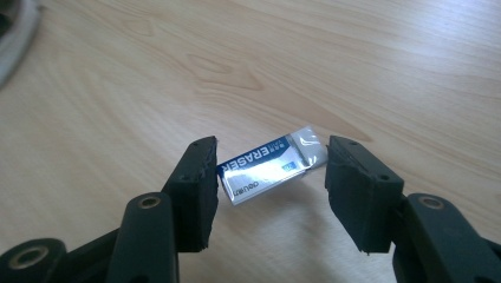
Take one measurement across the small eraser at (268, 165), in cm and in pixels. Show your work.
Physical span ≈ 3.7 cm
Opposite edges: (224, 186), (319, 142)
Span in the image = √((319 - 224)² + (186 - 142)²) = 105 px
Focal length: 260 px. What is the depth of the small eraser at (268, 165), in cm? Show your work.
Depth = focal length × physical span / span in the image = 260 × 3.7 / 105 = 9.2 cm
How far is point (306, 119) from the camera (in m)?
0.153
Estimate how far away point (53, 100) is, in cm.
17.1
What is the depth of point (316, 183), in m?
0.135
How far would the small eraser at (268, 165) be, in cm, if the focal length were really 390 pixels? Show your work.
Depth = focal length × physical span / span in the image = 390 × 3.7 / 105 = 13.7 cm
